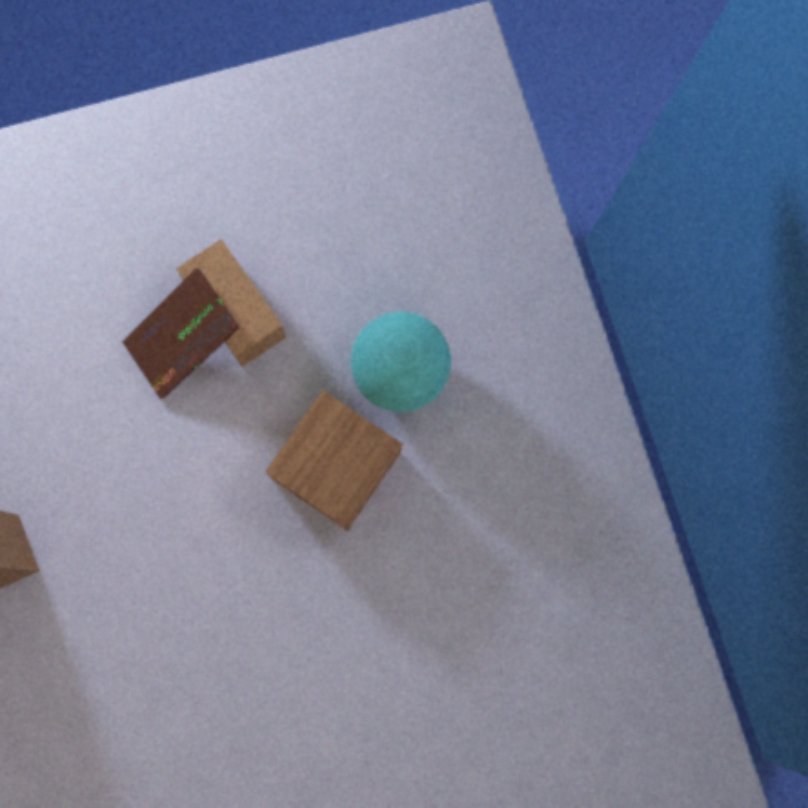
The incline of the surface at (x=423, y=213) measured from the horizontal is 0 deg.
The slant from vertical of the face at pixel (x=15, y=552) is 0 deg.
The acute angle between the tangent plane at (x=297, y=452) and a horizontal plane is 0 deg.
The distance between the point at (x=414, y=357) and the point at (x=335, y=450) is 8 centimetres.
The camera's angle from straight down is 11 deg.
